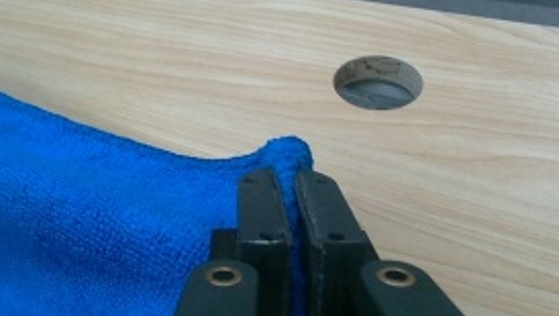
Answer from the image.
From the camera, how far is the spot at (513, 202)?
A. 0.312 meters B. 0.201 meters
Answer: B
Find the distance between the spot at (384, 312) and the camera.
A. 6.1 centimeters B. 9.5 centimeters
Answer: A
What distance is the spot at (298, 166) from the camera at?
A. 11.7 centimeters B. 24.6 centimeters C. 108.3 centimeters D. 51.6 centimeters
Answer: A
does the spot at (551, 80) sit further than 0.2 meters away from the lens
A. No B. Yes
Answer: B
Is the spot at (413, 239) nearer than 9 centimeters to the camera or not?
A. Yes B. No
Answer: B
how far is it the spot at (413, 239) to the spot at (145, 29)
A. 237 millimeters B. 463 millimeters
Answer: A
